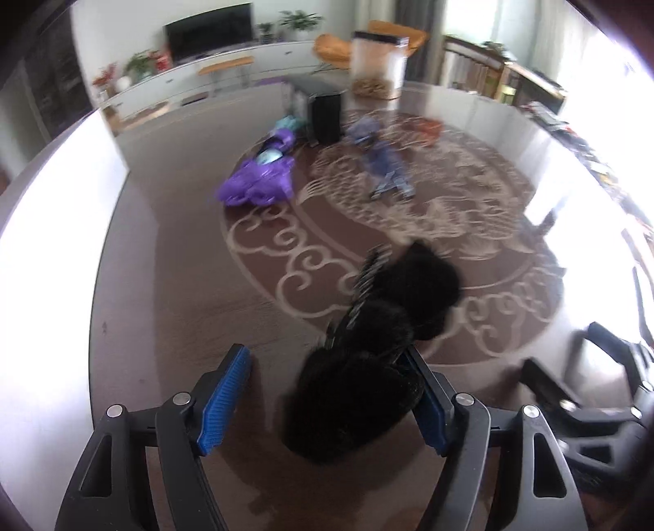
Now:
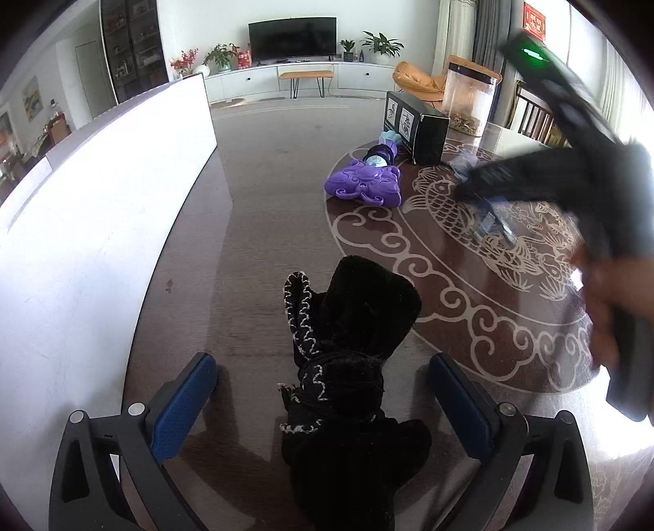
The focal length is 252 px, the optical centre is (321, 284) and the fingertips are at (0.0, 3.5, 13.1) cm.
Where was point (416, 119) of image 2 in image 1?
[304, 101]
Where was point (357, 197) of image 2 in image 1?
[247, 201]
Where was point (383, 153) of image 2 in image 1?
[275, 145]
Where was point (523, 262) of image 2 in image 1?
[439, 226]
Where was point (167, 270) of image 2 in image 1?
[102, 314]
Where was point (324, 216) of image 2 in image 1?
[221, 227]
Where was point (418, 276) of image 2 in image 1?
[312, 269]
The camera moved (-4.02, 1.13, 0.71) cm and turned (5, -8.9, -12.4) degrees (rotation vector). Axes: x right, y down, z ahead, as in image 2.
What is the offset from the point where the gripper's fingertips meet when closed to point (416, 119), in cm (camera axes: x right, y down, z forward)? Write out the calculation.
Match in image 1: (304, 101)
Lens distortion: too large to triangulate
Depth ~ 19.4 cm
Right of the camera ~ 9.2 cm
Down from the camera ~ -16.1 cm
From the fingertips = (right, down, depth) - fingertips = (9.2, -16.1, 19.4) - (0.0, 3.5, 13.1) = (9.2, -19.6, 6.3) cm
Between the fingers? no
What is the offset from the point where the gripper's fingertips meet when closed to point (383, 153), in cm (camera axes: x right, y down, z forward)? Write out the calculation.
Match in image 1: (275, 145)
Lens distortion: too large to triangulate
Depth ~ 20.2 cm
Right of the camera ~ 5.6 cm
Down from the camera ~ -11.9 cm
From the fingertips = (right, down, depth) - fingertips = (5.6, -11.9, 20.2) - (0.0, 3.5, 13.1) = (5.6, -15.4, 7.1) cm
Between the fingers? no
